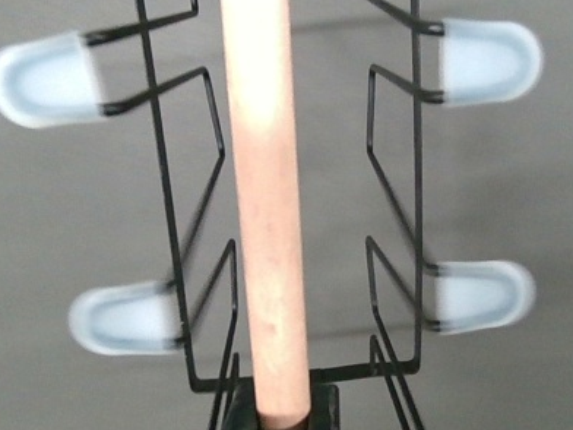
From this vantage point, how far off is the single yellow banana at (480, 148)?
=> I can't find the single yellow banana in this picture.
